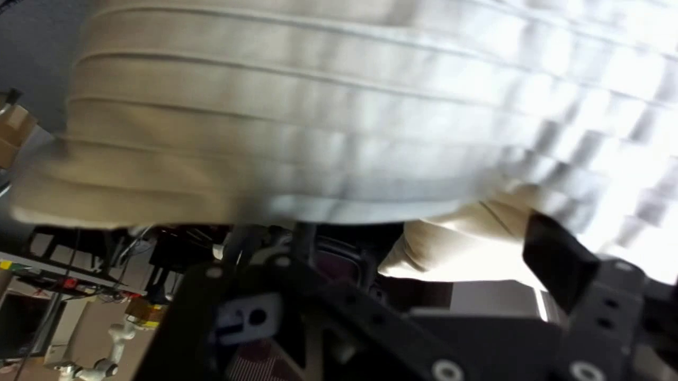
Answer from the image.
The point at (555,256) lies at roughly 13.7 centimeters from the camera.
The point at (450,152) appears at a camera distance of 14.5 centimeters.
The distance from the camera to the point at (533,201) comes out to 15.5 centimeters.
